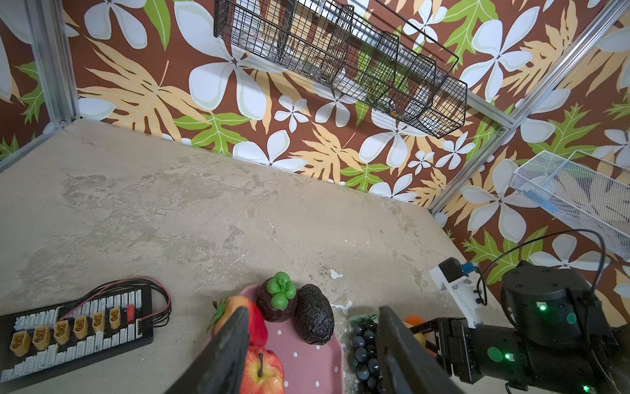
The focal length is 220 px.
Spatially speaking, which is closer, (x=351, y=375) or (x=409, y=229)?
(x=351, y=375)

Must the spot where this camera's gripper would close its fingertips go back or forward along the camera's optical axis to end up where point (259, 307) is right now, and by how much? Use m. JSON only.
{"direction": "forward", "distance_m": 0.225}

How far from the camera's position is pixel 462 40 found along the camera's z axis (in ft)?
1.884

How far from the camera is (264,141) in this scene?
2.125 feet

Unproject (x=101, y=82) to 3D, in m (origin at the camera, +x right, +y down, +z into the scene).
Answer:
(-0.473, -0.234, 0.491)

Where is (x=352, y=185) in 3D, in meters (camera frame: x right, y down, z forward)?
(0.145, -0.032, 0.818)

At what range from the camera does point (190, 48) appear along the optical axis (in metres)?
0.485

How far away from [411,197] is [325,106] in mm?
538

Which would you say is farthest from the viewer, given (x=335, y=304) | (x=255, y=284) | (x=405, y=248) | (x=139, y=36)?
(x=405, y=248)

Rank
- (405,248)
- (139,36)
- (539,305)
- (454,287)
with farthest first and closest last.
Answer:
(405,248) > (139,36) > (454,287) > (539,305)

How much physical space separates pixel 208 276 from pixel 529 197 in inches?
31.48

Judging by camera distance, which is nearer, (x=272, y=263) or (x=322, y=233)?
(x=272, y=263)

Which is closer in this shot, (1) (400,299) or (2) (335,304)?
(2) (335,304)

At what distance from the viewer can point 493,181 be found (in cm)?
79.1

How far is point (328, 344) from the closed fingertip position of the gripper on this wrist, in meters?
0.302

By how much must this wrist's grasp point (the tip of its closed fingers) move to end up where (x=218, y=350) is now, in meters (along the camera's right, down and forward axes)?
(-0.030, -0.005, -0.026)

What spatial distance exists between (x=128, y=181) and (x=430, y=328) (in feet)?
1.863

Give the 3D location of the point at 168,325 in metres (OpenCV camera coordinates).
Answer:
(-0.191, 0.160, 0.290)

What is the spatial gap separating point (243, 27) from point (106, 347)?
1.740ft

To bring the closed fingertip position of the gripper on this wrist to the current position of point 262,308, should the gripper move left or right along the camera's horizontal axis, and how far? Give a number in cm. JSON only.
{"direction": "left", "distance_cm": 7.3}

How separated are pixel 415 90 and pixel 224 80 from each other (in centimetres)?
51.6

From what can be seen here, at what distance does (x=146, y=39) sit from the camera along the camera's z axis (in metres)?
0.461

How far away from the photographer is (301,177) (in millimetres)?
693

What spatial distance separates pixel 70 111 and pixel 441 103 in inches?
37.06

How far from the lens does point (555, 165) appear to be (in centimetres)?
63.2

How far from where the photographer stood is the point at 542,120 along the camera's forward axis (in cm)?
69.0

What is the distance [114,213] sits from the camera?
36.6 cm
